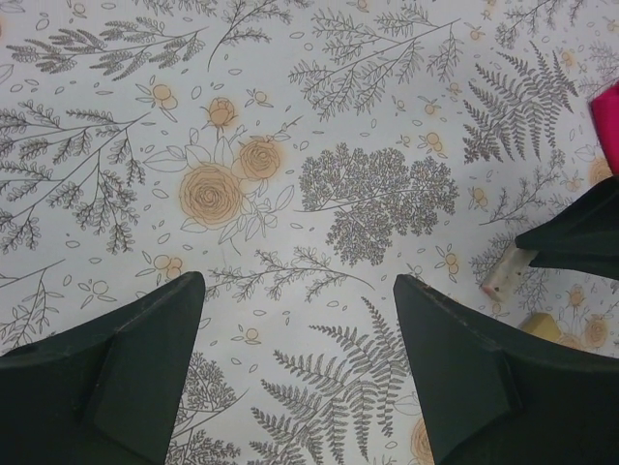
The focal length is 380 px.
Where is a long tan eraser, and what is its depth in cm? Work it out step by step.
Position in the image: (499, 285)
Endpoints: (496, 263), (520, 279)
Size in the image = sqrt((520 - 496)**2 + (279 - 263)**2) = 29 px
Actual size ~ 2.3 cm
Depth = focal length * actual size / size in the image = 380 * 2.3 / 29 = 30.1 cm
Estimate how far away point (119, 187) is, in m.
0.227
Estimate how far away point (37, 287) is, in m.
0.209
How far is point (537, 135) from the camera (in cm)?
33.5
